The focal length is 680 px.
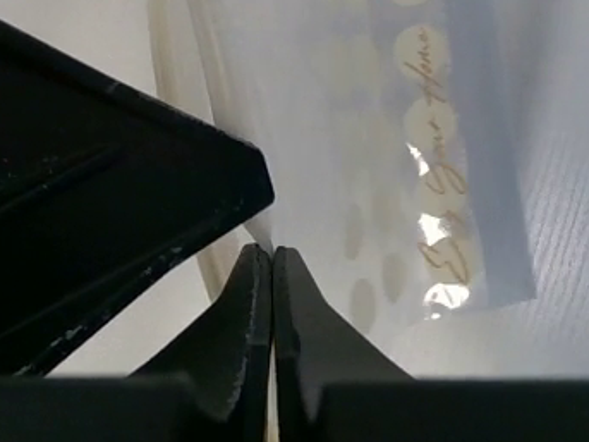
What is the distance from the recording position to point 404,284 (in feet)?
0.851

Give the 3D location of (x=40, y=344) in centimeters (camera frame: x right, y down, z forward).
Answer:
(-3.9, 1.9, 10.3)

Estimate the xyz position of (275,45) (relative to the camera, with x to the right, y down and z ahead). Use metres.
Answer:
(-0.007, -0.068, 0.259)

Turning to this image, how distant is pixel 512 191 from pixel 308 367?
0.609 feet

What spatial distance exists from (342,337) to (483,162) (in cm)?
17.2

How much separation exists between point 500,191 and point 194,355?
187 millimetres

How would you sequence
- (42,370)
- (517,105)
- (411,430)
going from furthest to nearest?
(517,105)
(42,370)
(411,430)

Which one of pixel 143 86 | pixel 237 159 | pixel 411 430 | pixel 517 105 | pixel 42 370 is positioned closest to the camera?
pixel 411 430

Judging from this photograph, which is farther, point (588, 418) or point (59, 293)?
point (59, 293)

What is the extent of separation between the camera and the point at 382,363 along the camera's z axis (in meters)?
0.086

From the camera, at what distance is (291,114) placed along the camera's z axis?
0.845 feet

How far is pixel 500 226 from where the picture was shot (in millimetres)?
251

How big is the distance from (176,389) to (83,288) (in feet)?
0.261

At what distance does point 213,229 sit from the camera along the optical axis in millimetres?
127

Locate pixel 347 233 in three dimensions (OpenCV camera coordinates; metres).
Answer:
(0.020, 0.004, 0.259)

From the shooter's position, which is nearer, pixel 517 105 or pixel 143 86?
pixel 517 105

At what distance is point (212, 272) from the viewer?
0.287 metres

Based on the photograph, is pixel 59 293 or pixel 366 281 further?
pixel 366 281

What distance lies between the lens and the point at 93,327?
10.9 cm

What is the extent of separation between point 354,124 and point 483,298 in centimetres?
8.1

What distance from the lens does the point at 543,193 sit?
0.246 m

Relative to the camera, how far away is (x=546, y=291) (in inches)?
9.82
